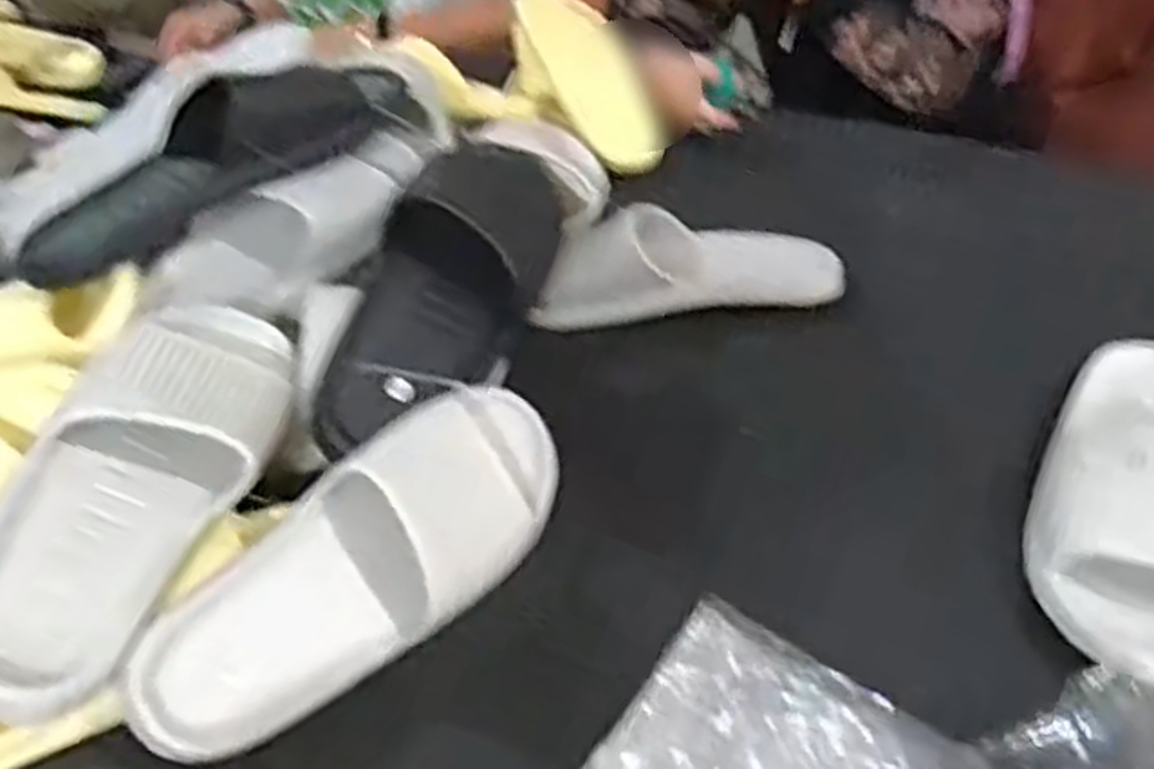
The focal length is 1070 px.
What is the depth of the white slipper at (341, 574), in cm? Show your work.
Edges: (137, 737), (548, 428)
Physical span across the view ≈ 28.6 cm
Span in pixels = sqrt((548 - 137)^2 + (737 - 428)^2) = 514 px
Distance from the camera = focal length * physical span / span in pixels = 1070 * 28.6 / 514 = 59.5 cm
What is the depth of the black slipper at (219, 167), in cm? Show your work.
Edges: (14, 259), (405, 78)
Physical span across the view ≈ 29.7 cm
Span in pixels = sqrt((405 - 14)^2 + (259 - 78)^2) = 431 px
Distance from the camera = focal length * physical span / span in pixels = 1070 * 29.7 / 431 = 73.7 cm
